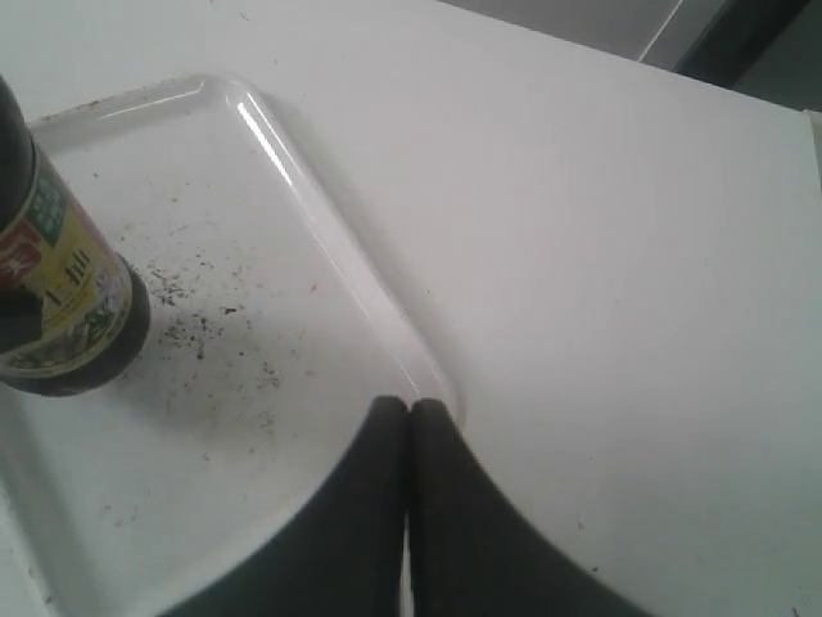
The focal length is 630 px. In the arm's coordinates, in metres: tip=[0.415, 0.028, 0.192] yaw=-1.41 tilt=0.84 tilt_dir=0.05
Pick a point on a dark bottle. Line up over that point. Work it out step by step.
Dark bottle: at (75, 314)
Going straight down, the gripper lands at: (344, 541)
Offset right in the image ≈ -0.097 m
Offset up in the image ≈ 0.057 m
Image right, in the arm's axes = (cos(yaw), sin(yaw)) = (cos(-1.41), sin(-1.41)) = (0.160, -0.987)
Image up, in the arm's axes = (-sin(yaw), cos(yaw)) = (0.987, 0.160)
Move = offset right × image right + offset up × image up = -0.097 × (0.160, -0.987) + 0.057 × (0.987, 0.160) = (0.041, 0.105) m
New position = tip + move = (0.415, 0.028) + (0.041, 0.105) = (0.456, 0.133) m
Distance to move = √(0.041² + 0.105²) = 0.113 m
Lined up to begin with (within 0.02 m)? 0.113 ≥ 0.02, so no
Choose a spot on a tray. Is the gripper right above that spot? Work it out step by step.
Tray: at (149, 481)
Going straight down, the gripper lands at: (344, 541)
Offset right in the image ≈ -0.088 m
Offset up in the image ≈ 0.022 m
Image right, in the arm's axes = (cos(yaw), sin(yaw)) = (cos(-1.41), sin(-1.41)) = (0.160, -0.987)
Image up, in the arm's axes = (-sin(yaw), cos(yaw)) = (0.987, 0.160)
Move = offset right × image right + offset up × image up = -0.088 × (0.160, -0.987) + 0.022 × (0.987, 0.160) = (0.008, 0.090) m
New position = tip + move = (0.415, 0.028) + (0.008, 0.090) = (0.423, 0.118) m
Distance to move = √(0.008² + 0.090²) = 0.090 m
Lined up (within 0.02 m)? 0.090 ≥ 0.02, so no
